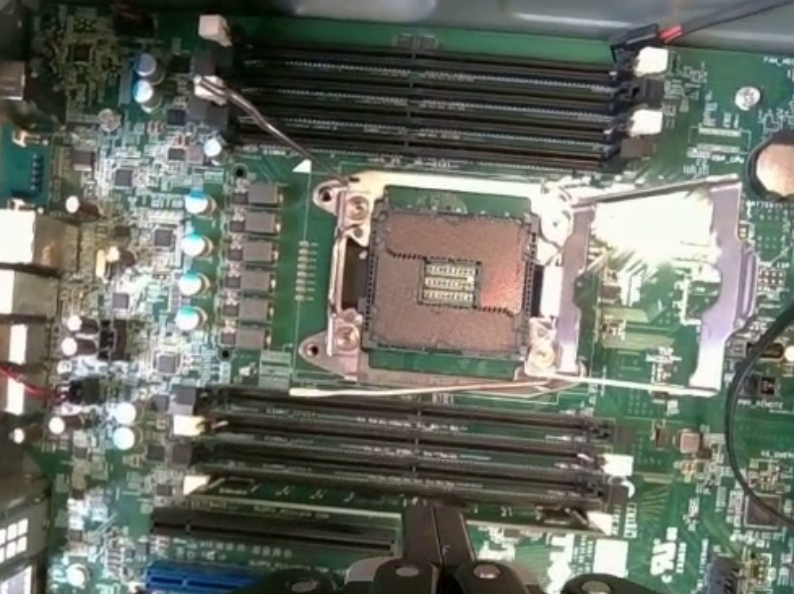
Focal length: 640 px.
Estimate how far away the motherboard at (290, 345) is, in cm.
21.1
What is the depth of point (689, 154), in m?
0.23
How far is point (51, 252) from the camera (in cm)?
21.9
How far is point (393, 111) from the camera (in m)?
0.23
